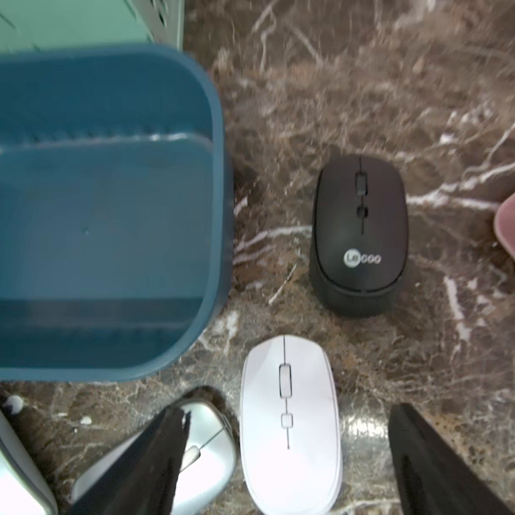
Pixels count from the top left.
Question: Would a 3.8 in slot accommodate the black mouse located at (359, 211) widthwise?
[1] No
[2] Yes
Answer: 2

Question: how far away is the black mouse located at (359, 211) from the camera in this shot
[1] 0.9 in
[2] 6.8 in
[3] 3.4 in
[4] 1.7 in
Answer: 2

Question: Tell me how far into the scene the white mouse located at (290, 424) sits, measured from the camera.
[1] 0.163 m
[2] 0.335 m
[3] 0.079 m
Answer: 1

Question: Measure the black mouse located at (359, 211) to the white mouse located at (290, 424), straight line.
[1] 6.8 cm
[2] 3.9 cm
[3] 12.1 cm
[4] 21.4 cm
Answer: 3

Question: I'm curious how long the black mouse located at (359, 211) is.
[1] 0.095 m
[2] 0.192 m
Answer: 1

